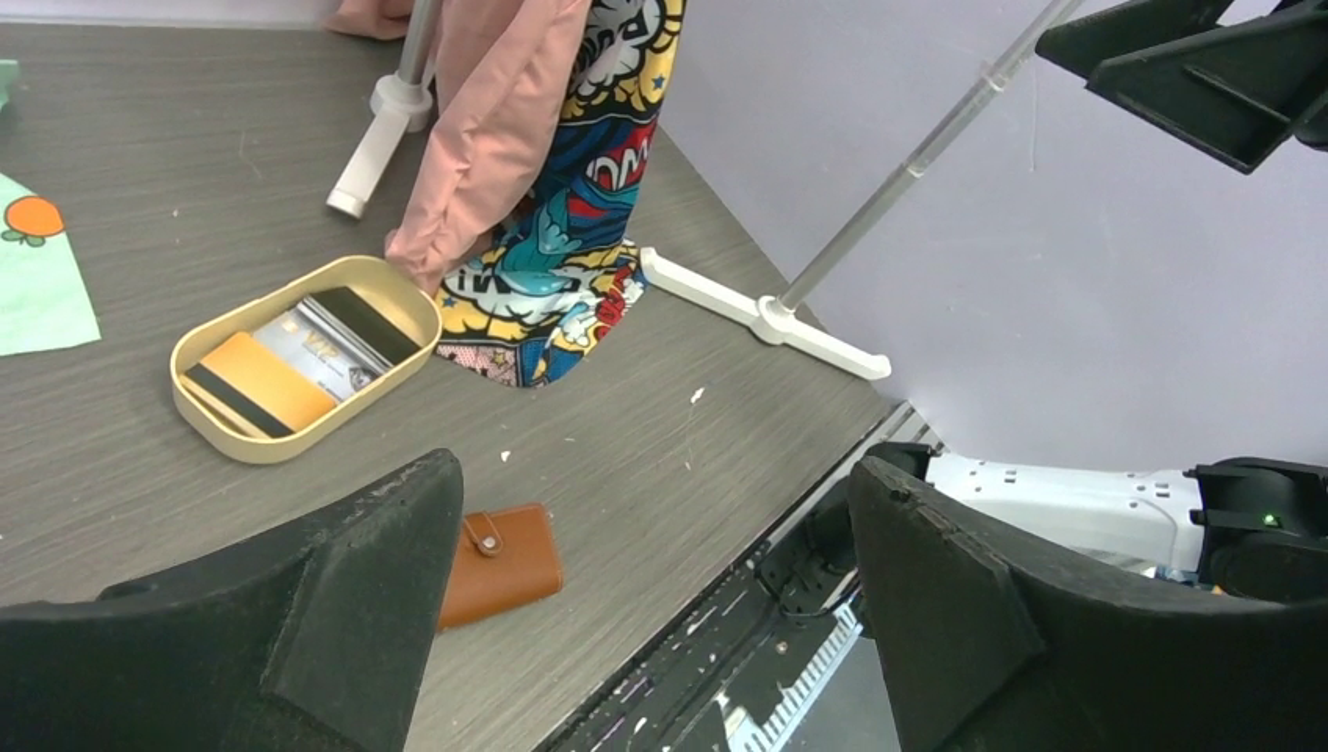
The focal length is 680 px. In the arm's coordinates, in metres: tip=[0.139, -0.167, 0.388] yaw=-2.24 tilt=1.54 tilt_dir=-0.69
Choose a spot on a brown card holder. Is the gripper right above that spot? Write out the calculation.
Brown card holder: pixel (505, 578)
Going straight down, the gripper lands at: (350, 742)
Offset right in the picture ≈ 0.071 m
Offset up in the picture ≈ 0.104 m
Picture right, in the arm's axes = (cos(yaw), sin(yaw)) = (cos(-2.24), sin(-2.24)) = (-0.620, -0.784)
Picture up, in the arm's axes = (-sin(yaw), cos(yaw)) = (0.784, -0.620)
Move = offset right × picture right + offset up × picture up = 0.071 × (-0.620, -0.784) + 0.104 × (0.784, -0.620) = (0.038, -0.120) m
Target = tip + move = (0.139, -0.167) + (0.038, -0.120) = (0.177, -0.287) m
Length of the move = √(0.038² + (-0.120)²) = 0.126 m
Lined up (within 0.02 m)? 0.126 ≥ 0.02, so no
